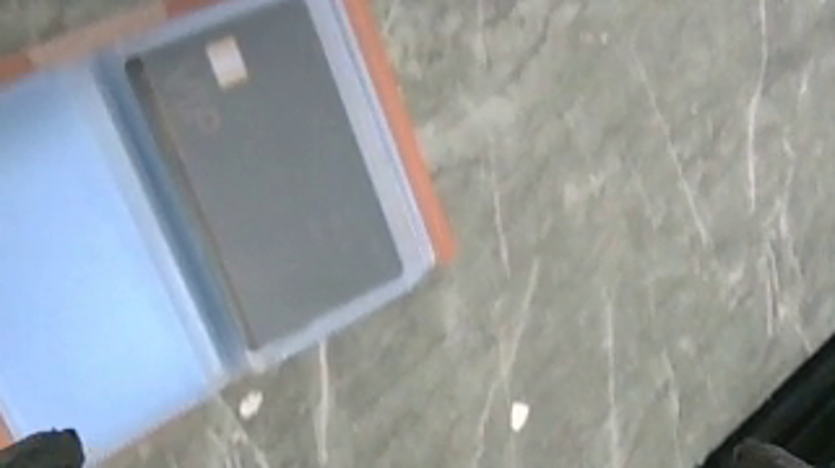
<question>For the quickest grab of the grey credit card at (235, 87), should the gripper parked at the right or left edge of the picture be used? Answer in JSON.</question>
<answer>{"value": "left"}</answer>
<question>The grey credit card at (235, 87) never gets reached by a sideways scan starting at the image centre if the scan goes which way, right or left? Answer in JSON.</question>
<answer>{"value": "right"}</answer>
